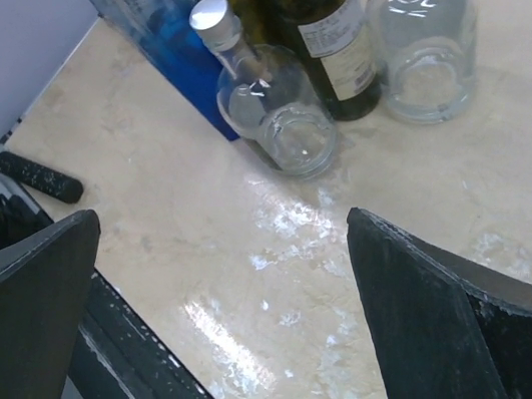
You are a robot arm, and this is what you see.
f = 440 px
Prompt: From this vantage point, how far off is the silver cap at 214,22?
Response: It's 12.6 inches away.

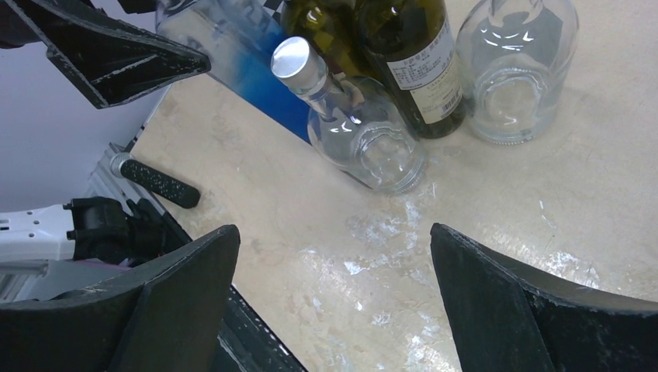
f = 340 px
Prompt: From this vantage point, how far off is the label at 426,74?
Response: It's 11.5 inches away.

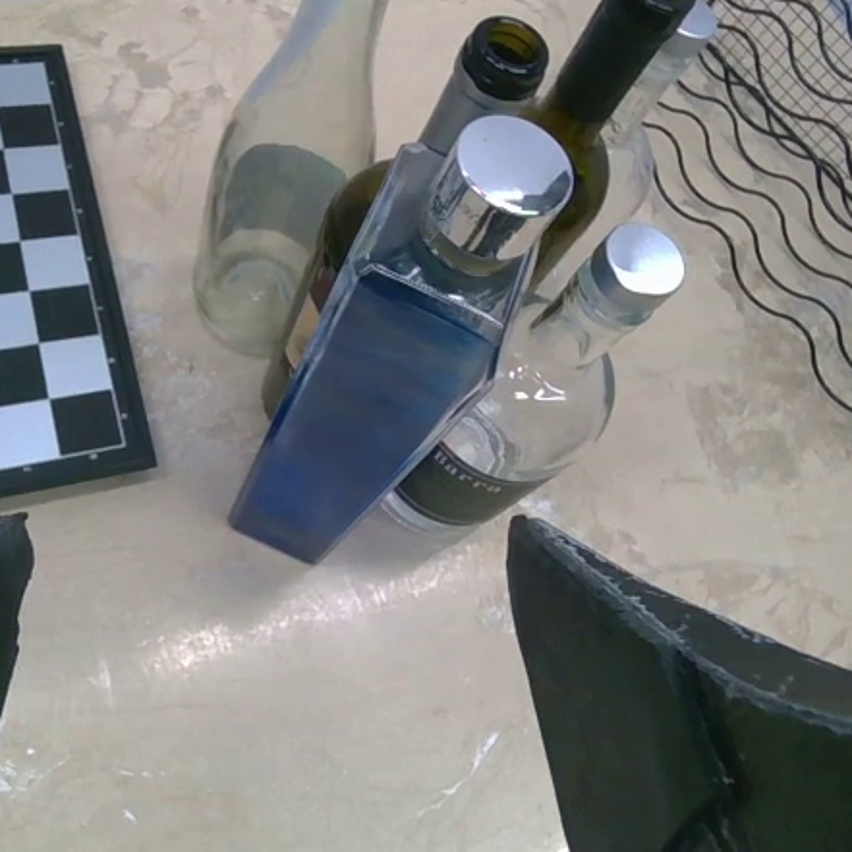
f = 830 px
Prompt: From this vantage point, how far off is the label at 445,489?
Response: It's 17.1 inches away.

